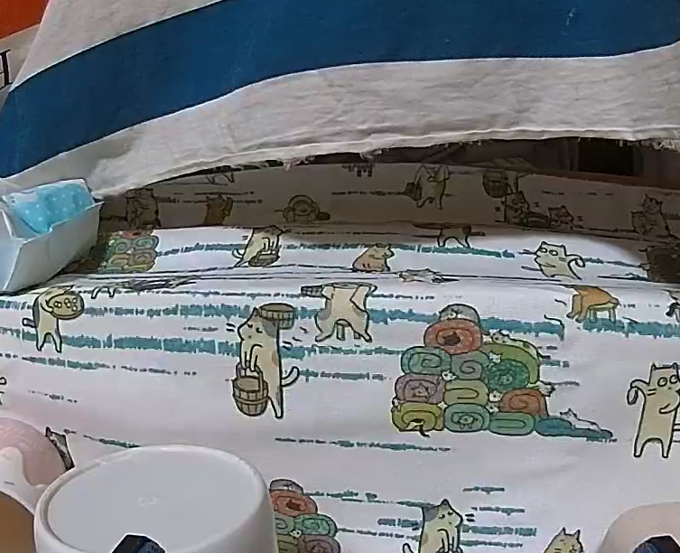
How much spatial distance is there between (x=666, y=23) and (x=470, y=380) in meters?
0.206

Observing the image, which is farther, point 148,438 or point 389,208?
point 389,208

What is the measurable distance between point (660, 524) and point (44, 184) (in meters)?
0.428

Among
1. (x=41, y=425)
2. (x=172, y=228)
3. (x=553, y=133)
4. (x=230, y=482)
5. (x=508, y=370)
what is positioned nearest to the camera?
(x=230, y=482)

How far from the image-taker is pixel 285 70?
0.939 ft

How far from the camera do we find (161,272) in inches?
13.60

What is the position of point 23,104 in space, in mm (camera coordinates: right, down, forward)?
(-233, -136, 348)

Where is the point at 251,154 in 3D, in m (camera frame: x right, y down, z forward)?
(-0.050, -0.070, 0.308)

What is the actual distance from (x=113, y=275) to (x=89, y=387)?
0.086m

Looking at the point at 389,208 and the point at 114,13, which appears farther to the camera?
the point at 389,208

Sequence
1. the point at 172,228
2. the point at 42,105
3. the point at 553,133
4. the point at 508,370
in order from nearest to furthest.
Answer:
1. the point at 508,370
2. the point at 553,133
3. the point at 42,105
4. the point at 172,228

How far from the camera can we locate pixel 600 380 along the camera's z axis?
0.239 metres

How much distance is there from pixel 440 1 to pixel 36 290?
27.9 cm

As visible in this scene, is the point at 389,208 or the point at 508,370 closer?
the point at 508,370

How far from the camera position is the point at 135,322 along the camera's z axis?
0.276 metres

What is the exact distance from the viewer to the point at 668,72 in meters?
0.224

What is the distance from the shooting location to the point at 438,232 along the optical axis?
1.158ft

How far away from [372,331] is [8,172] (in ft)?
1.034

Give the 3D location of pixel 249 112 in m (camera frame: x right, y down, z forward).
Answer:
(-0.052, -0.094, 0.303)

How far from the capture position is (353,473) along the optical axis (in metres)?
0.266

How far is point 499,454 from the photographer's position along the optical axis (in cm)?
25.2

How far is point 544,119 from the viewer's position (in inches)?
10.88

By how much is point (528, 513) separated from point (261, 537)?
0.170m
